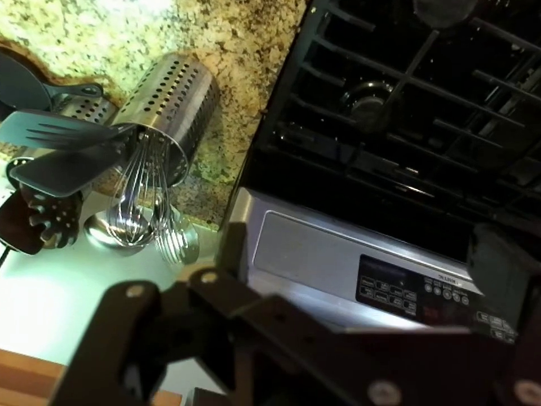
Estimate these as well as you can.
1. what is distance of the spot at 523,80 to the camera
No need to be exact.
Looks like 57 centimeters.
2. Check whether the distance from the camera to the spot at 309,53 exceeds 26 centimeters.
yes
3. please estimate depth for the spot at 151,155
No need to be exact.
60 centimeters from the camera.
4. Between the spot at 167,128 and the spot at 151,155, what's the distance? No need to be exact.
It's about 6 centimeters.
